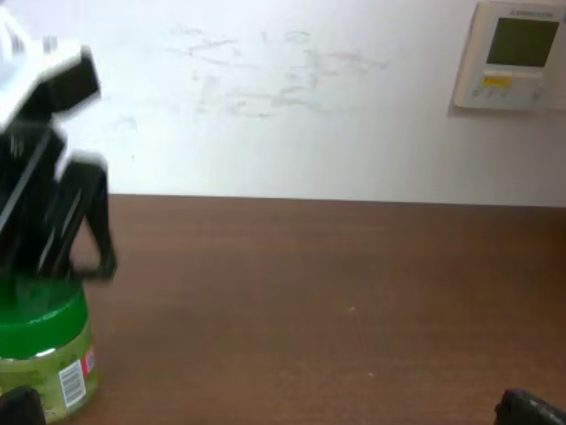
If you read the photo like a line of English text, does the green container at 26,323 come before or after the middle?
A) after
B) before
B
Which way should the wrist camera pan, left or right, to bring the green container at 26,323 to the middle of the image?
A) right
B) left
B
